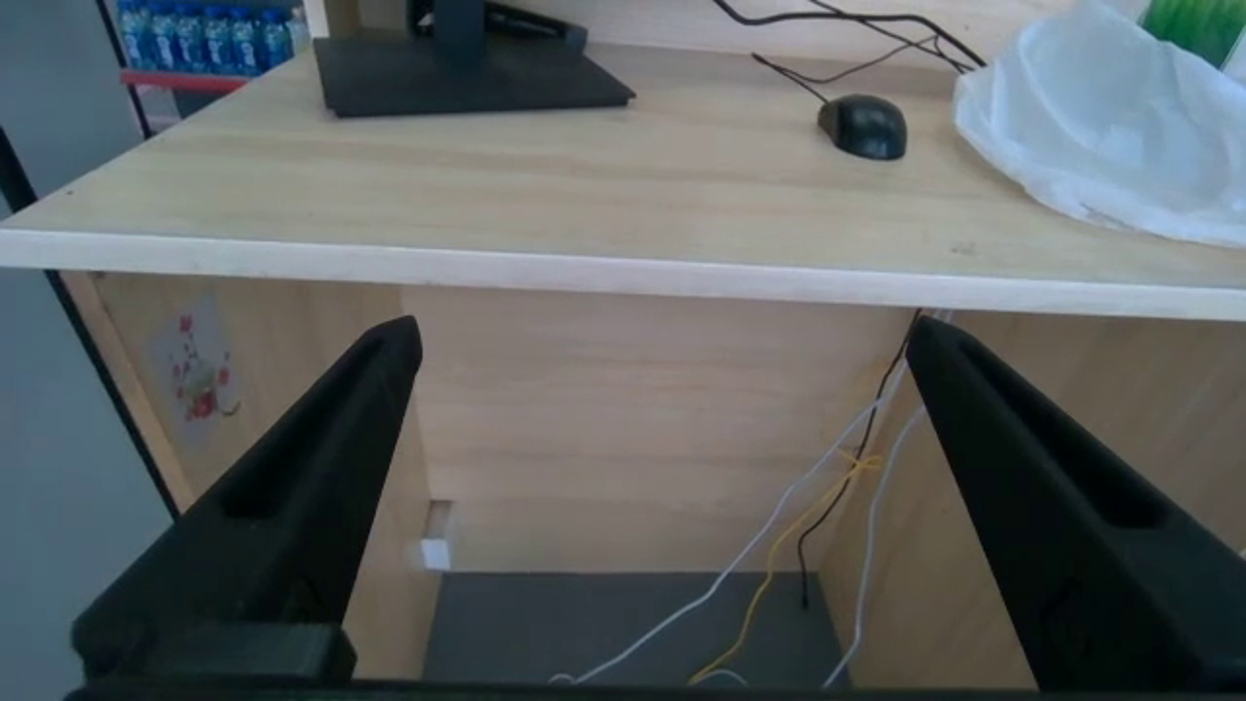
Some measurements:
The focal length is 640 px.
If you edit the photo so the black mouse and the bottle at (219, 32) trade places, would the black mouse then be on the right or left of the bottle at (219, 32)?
left
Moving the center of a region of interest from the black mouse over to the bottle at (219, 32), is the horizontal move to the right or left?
left
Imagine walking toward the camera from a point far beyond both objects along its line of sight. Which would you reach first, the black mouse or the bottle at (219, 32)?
the bottle
